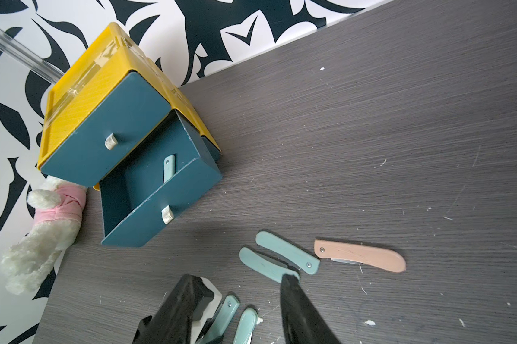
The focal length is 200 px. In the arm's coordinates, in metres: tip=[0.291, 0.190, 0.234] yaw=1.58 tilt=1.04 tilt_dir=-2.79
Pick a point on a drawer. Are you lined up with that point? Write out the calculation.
Drawer: at (134, 108)
Where the gripper would land if lowered vertically: (326, 284)
Error right in the image ≈ -0.182 m
Error up in the image ≈ 0.196 m
Image right, in the arm's axes = (cos(yaw), sin(yaw)) = (cos(1.58), sin(1.58)) = (-0.009, 1.000)
Image up, in the arm's axes = (-sin(yaw), cos(yaw)) = (-1.000, -0.009)
Move = error right × image right + error up × image up = -0.182 × (-0.009, 1.000) + 0.196 × (-1.000, -0.009) = (-0.194, -0.184) m
Goal = tip + move = (0.291, 0.190) + (-0.194, -0.184) = (0.097, 0.006) m
Length of the move = √((-0.194)² + (-0.184)²) = 0.267 m
Lined up (within 0.02 m)? 0.267 ≥ 0.02, so no
